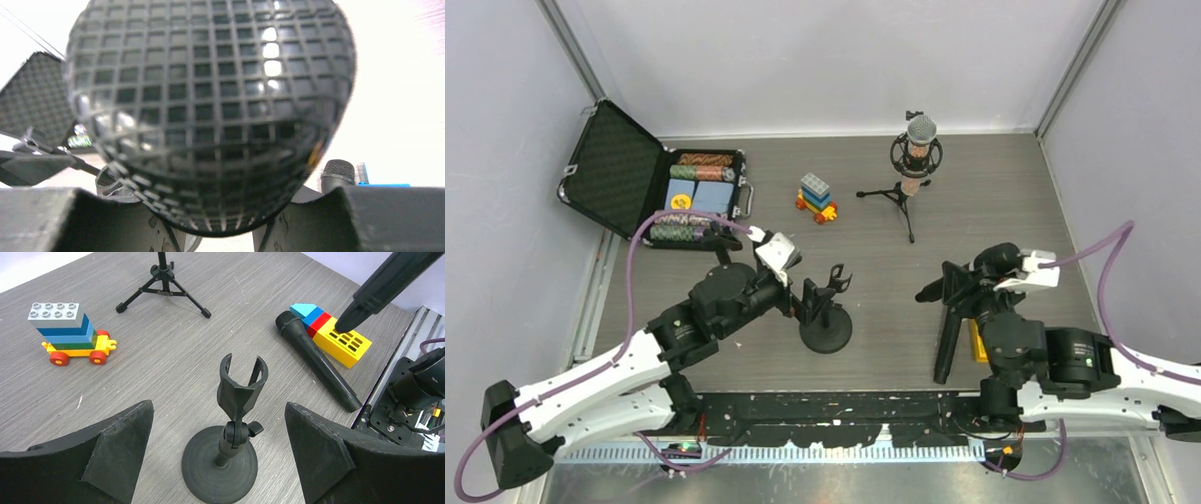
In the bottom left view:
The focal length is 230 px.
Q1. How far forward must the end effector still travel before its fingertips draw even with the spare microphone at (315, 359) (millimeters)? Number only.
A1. 221

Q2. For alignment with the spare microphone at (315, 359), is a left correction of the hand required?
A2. No

